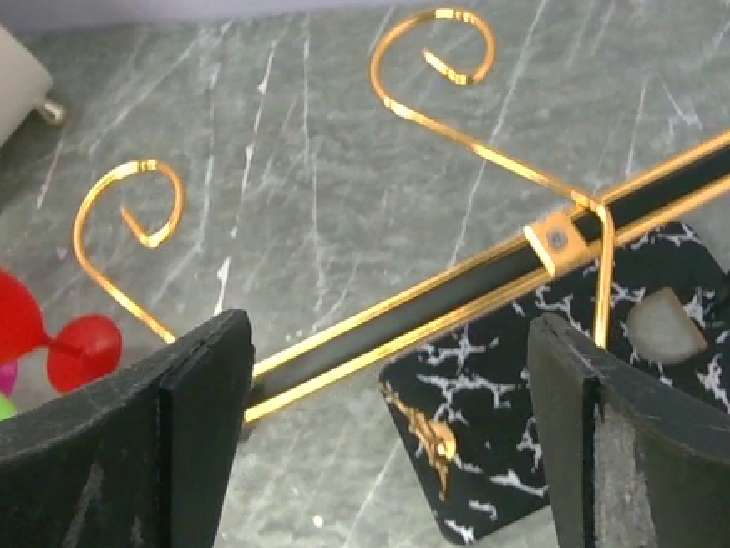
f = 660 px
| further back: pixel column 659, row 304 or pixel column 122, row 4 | Pixel column 122, row 4. |
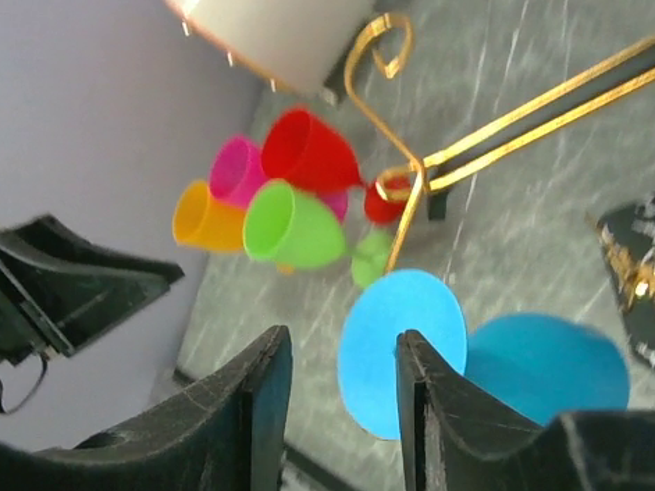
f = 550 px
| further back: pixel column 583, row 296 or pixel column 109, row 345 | Pixel column 109, row 345. |
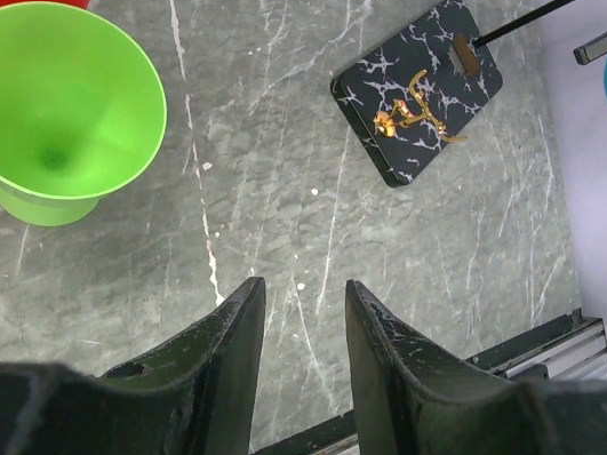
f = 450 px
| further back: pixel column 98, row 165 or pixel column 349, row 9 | Pixel column 349, row 9. |
